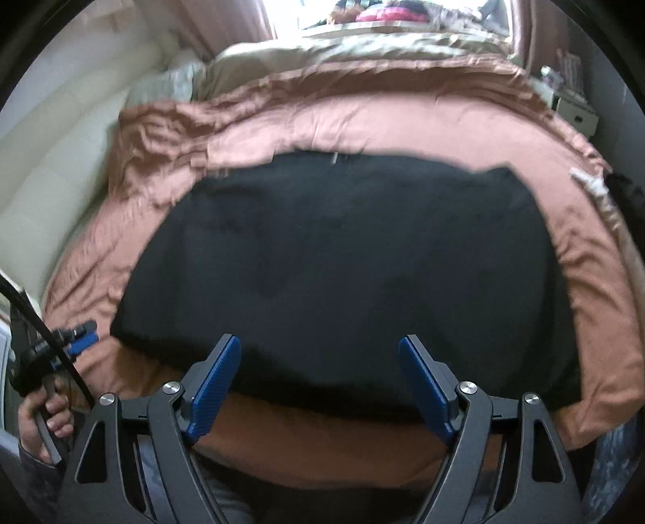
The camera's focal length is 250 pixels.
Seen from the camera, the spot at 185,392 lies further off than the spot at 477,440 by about 22mm.
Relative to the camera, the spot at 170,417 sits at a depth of 56mm.
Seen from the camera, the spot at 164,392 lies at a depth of 67mm.
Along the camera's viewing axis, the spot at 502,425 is 56mm out.
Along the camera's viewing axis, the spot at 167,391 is 68mm out.
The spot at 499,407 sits 61mm from the camera.
